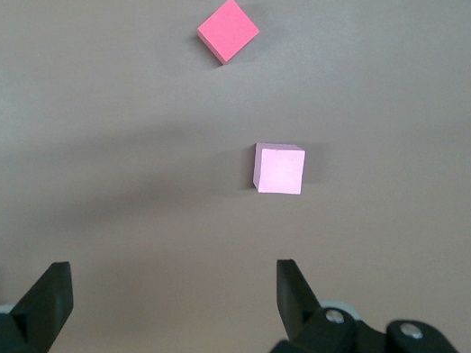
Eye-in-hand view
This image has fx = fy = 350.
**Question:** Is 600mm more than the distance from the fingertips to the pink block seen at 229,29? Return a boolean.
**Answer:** True

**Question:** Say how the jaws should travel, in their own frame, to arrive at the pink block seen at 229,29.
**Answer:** Right by 54mm; up by 168mm; forward by 317mm

